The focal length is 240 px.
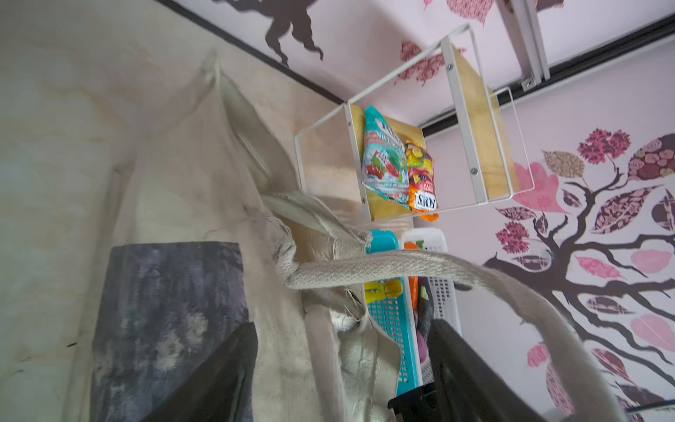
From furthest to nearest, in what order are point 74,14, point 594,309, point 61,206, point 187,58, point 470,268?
point 594,309
point 187,58
point 74,14
point 61,206
point 470,268

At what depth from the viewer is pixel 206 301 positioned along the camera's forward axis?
0.183m

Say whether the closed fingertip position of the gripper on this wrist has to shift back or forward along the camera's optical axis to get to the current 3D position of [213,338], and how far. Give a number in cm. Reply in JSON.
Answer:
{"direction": "forward", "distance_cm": 8.3}

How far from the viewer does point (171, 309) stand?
0.600ft

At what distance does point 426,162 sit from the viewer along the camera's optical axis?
514mm

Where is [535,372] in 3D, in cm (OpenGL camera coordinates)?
(51.8, -42.5, -62.8)

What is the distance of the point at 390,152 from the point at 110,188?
40.2cm

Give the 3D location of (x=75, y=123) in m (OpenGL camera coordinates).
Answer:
(-0.320, 0.088, -0.285)

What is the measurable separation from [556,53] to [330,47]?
0.578 metres

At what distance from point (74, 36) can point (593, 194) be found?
101.9 centimetres

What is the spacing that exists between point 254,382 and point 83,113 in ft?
1.190

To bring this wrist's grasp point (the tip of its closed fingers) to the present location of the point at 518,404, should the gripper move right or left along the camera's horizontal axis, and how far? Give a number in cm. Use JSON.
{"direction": "right", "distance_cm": 4.6}

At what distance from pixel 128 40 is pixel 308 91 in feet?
1.092

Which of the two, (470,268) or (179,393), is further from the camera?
(470,268)

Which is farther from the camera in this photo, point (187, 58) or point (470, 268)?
point (187, 58)

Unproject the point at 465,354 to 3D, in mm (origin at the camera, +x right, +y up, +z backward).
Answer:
(39, -45, -74)

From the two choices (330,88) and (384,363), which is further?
(330,88)

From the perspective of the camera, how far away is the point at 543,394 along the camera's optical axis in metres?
0.614

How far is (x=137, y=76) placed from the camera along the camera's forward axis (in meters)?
0.338

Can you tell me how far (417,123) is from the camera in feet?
2.974

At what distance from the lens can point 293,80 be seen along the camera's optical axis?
0.551 m

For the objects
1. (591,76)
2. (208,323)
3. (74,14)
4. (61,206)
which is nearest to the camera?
(208,323)

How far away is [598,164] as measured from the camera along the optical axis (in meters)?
0.582

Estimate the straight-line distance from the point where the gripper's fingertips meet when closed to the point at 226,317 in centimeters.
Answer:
12.6

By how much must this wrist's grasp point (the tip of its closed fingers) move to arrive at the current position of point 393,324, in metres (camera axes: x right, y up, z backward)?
(0.120, -0.209, -0.442)

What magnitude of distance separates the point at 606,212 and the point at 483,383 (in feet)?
2.562

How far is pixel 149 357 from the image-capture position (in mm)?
176
